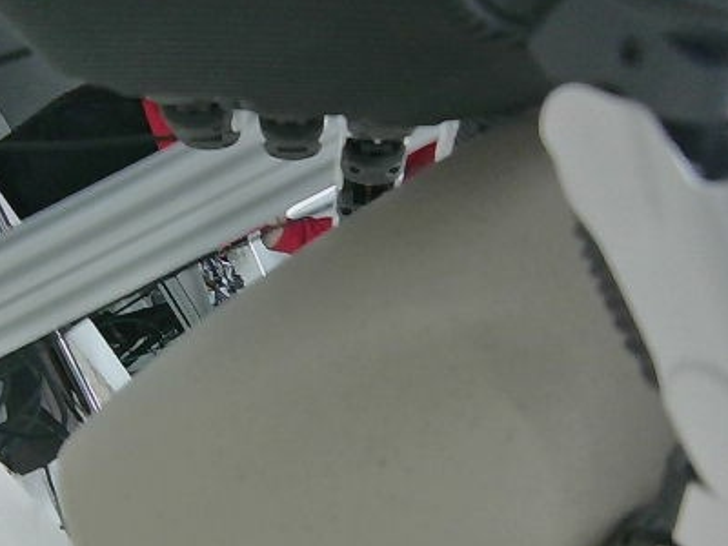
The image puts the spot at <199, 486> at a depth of 12.7 centimetres.
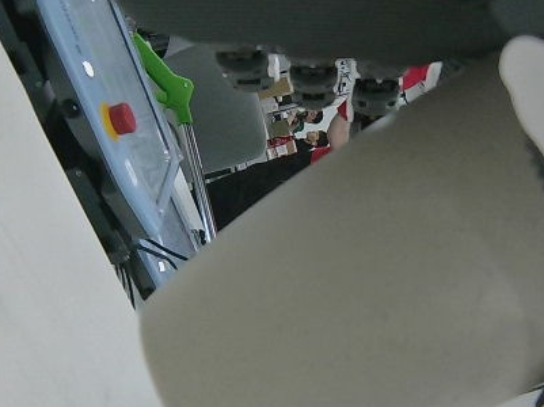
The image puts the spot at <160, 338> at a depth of 14.0 centimetres.
